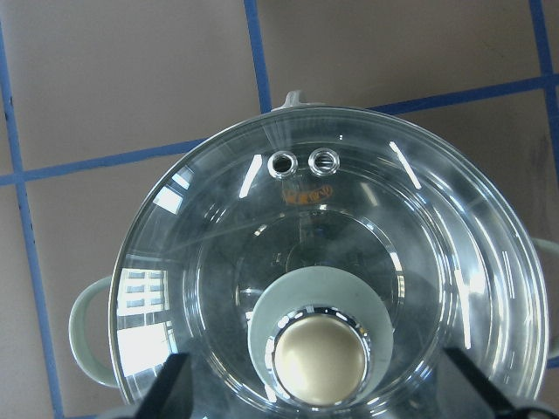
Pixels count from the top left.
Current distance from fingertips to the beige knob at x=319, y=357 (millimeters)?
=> 7 millimeters.
